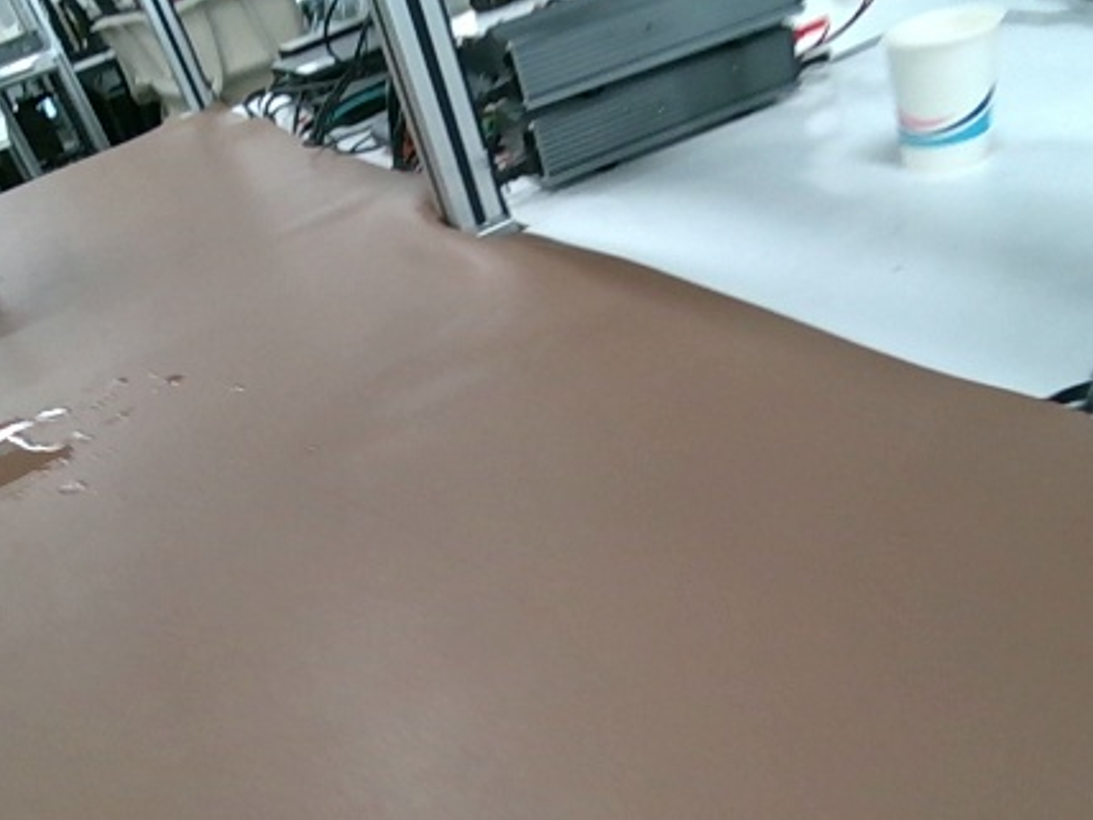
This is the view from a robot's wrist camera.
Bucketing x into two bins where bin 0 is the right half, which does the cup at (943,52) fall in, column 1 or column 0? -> column 0
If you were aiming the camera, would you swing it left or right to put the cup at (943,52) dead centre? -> right
